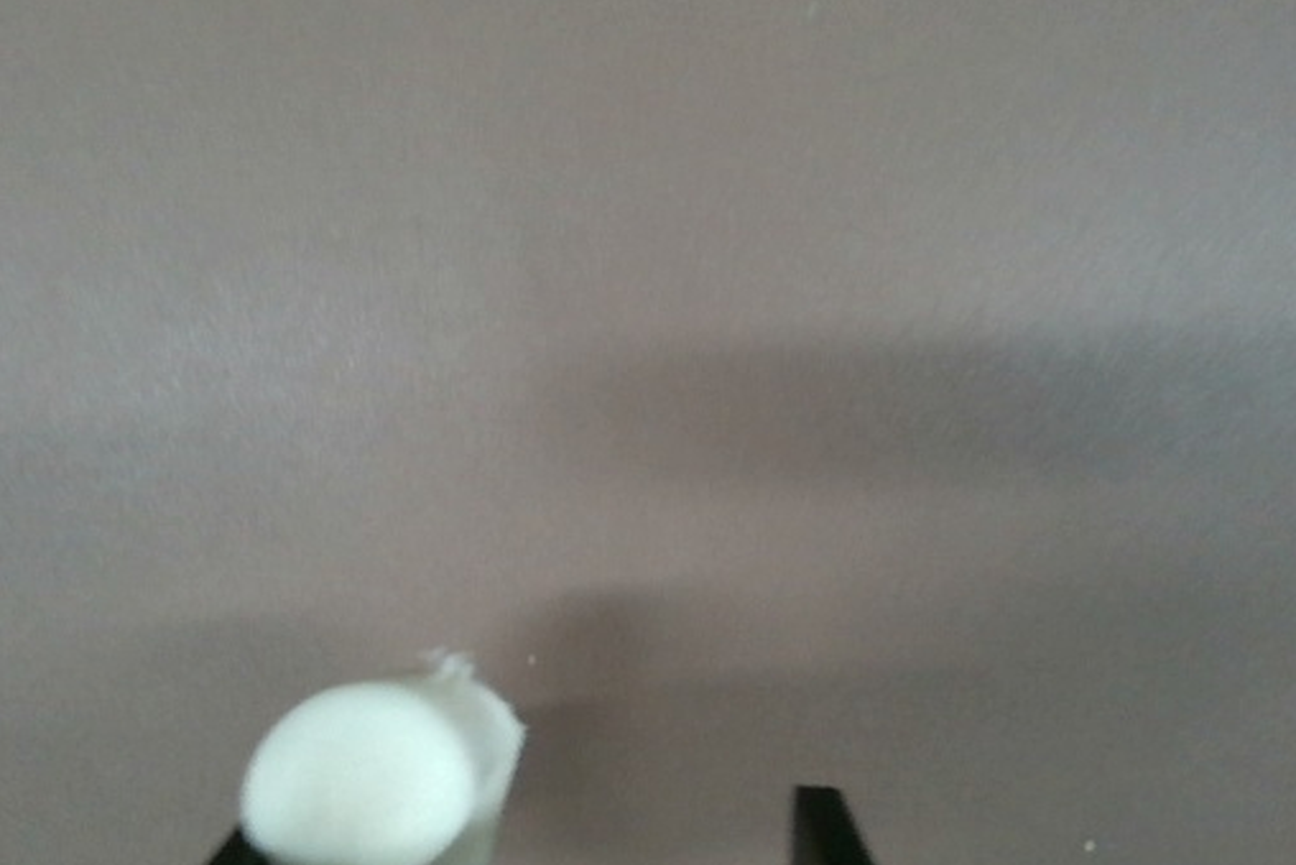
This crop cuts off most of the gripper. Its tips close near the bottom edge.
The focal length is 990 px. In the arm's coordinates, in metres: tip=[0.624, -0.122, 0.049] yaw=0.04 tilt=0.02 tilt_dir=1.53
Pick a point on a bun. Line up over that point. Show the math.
Bun: at (373, 794)
Where the gripper would land: (568, 751)
Gap right in the image ≈ -0.021 m
Gap up in the image ≈ 0.024 m (measured in the arm's xy plane; from this camera angle, the point appears below the landing spot)
Image right, in the arm's axes = (cos(yaw), sin(yaw)) = (cos(0.04), sin(0.04)) = (0.999, 0.040)
Image up, in the arm's axes = (-sin(yaw), cos(yaw)) = (-0.040, 0.999)
Move = gap right × image right + gap up × image up = -0.021 × (0.999, 0.040) + 0.024 × (-0.040, 0.999) = (-0.022, 0.023) m
Target = tip + move = (0.624, -0.122) + (-0.022, 0.023) = (0.602, -0.099) m
Length of the move = √((-0.022)² + 0.023²) = 0.032 m
Lined up before moving (within 0.02 m)? 0.032 ≥ 0.02, so no
